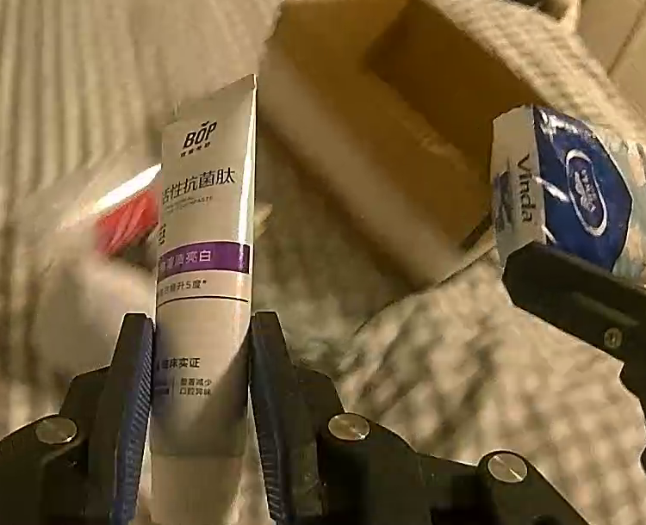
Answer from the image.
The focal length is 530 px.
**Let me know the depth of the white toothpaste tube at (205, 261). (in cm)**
Looks like 11.2 cm.

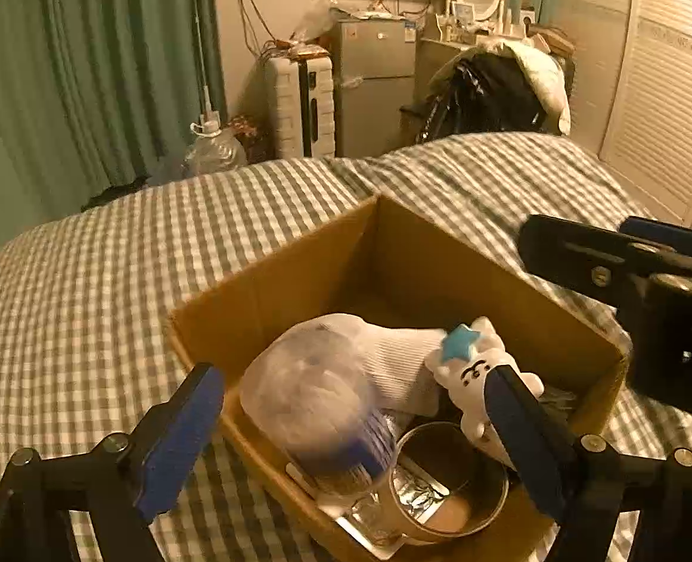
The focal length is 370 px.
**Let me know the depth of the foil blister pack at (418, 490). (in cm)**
Looks like 21.1 cm.

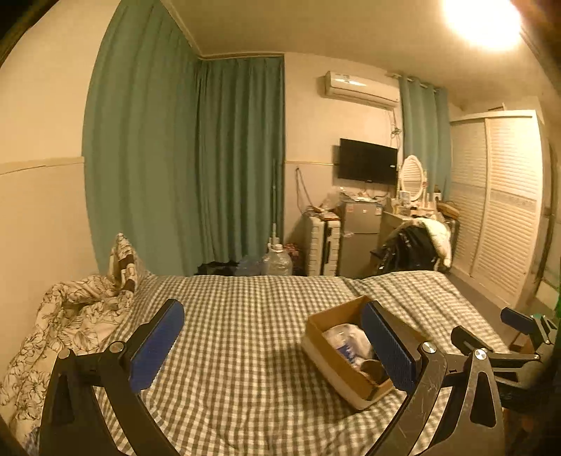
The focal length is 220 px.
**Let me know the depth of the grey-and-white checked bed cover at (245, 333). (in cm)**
Looks like 50.8 cm.

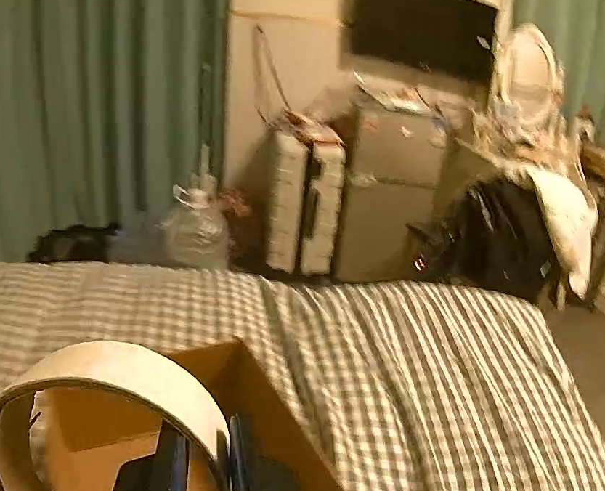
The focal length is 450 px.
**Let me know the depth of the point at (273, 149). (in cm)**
Looks like 184.5 cm.

